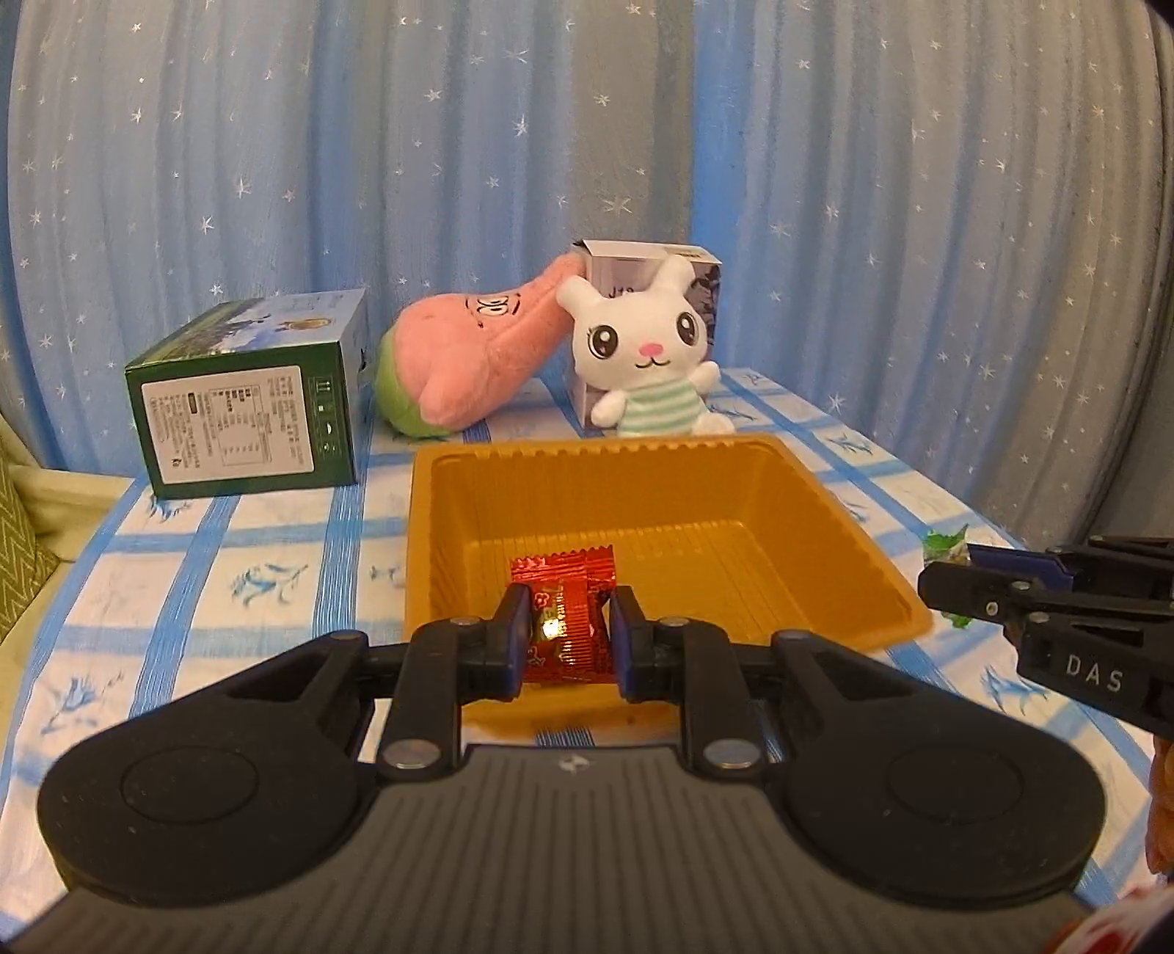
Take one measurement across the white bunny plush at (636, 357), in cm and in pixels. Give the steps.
Actual span ≈ 12.0 cm
Edge pixels: (577, 373), (707, 340)
Span in pixels = √((707 - 577)² + (373 - 340)²) = 134 px
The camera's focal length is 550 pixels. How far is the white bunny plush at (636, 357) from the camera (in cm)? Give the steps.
Distance from the camera = focal length × actual span / span in pixels = 550 × 12.0 / 134 = 49.3 cm
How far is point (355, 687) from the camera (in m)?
0.084
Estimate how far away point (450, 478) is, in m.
0.360
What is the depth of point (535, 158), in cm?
66.7
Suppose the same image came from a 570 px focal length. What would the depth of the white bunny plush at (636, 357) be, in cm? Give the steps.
Distance from the camera = focal length × actual span / span in pixels = 570 × 12.0 / 134 = 51.0 cm
